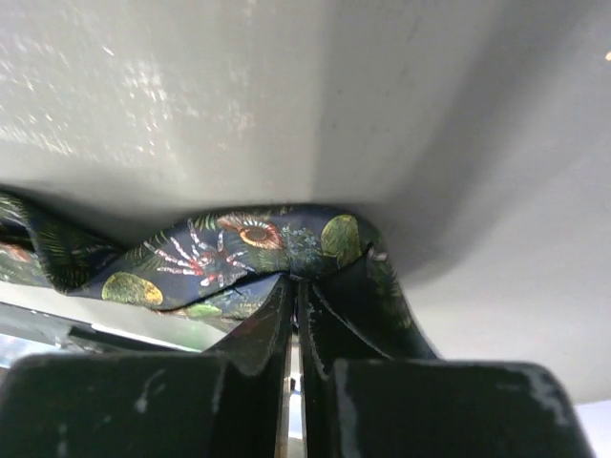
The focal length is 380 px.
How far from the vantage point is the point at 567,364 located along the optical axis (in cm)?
17.5

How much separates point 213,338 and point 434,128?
0.742 ft

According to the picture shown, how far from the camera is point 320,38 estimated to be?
0.220ft

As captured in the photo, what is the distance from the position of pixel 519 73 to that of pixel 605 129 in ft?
0.072

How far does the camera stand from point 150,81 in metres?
0.083

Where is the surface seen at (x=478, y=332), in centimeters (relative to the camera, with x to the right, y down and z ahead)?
(7.6, 4.4, 16.3)

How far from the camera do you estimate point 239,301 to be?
0.473ft

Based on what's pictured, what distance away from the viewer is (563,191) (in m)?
0.086

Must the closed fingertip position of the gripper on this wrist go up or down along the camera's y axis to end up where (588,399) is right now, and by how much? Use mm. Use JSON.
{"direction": "down", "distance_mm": 76}

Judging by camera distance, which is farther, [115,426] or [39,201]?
[39,201]

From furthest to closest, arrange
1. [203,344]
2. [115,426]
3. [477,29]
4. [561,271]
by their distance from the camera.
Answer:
[203,344], [561,271], [477,29], [115,426]

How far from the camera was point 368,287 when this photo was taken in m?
0.118

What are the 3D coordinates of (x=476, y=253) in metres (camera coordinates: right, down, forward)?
(0.052, 0.006, 0.113)

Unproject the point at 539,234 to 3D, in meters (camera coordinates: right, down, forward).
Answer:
(0.063, 0.001, 0.100)

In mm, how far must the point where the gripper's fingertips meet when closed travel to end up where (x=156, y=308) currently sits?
61

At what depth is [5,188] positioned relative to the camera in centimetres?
13.7

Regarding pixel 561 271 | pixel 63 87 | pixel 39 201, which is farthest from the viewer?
pixel 39 201

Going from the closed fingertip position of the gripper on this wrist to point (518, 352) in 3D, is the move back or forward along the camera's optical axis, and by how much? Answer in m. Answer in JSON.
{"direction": "forward", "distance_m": 0.025}

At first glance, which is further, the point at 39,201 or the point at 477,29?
the point at 39,201

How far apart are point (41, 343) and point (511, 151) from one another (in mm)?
455

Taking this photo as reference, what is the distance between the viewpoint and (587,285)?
4.59 inches

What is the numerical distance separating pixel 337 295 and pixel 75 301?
0.706ft

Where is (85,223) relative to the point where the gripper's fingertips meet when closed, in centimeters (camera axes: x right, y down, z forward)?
(-8.5, -2.4, 0.0)

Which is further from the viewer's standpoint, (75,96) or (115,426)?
(75,96)

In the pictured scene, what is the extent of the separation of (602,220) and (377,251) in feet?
0.186

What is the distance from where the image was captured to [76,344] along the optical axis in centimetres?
34.7

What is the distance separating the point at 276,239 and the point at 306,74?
0.184 feet
